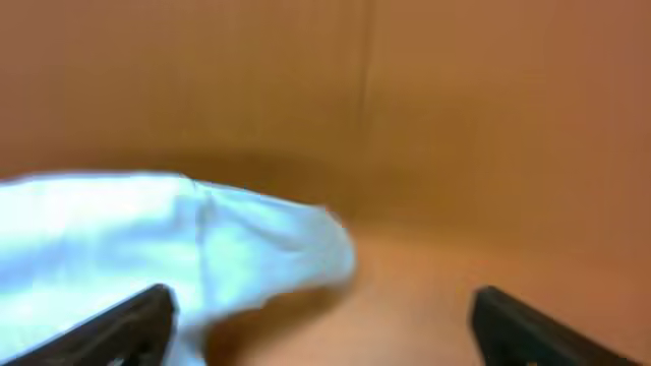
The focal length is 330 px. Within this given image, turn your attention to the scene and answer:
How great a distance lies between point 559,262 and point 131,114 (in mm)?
551

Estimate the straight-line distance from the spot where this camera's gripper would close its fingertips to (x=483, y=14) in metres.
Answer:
0.221

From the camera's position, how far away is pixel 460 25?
0.228m

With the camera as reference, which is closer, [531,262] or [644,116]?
[644,116]

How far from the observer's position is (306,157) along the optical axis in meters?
0.386

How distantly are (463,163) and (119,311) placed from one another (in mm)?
347

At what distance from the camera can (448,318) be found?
392 mm

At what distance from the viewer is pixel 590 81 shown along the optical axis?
0.822 feet

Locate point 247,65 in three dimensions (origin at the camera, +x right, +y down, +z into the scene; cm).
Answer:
(-6.5, -10.0, 28.4)

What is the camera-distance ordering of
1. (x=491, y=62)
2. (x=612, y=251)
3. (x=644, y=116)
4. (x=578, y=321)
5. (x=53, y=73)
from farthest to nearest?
(x=612, y=251) > (x=578, y=321) > (x=53, y=73) > (x=644, y=116) > (x=491, y=62)

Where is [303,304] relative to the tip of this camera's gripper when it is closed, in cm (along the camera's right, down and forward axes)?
(-2.3, 11.7, 31.4)

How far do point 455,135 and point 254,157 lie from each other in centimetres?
22.7

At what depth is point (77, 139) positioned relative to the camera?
428 millimetres

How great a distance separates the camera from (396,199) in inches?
17.17

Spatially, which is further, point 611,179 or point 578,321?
point 578,321

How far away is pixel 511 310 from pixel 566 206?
40.5 centimetres

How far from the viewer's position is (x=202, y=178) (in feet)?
1.526

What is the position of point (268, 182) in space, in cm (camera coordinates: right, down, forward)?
(-7.4, 0.1, 44.7)

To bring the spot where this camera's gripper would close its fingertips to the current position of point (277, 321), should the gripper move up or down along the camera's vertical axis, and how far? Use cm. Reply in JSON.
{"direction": "down", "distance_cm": 13.5}

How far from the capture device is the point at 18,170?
0.531 m

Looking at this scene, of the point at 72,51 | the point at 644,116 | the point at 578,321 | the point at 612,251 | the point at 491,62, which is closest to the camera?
the point at 491,62

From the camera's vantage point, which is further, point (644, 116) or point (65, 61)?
point (65, 61)

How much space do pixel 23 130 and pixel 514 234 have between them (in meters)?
0.666

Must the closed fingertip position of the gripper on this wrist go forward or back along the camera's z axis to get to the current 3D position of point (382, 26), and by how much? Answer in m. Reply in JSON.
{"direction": "forward", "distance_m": 0.142}

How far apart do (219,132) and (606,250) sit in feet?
1.680

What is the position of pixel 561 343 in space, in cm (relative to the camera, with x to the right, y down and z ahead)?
(4.5, 3.0, 6.1)

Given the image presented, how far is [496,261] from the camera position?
1.399ft
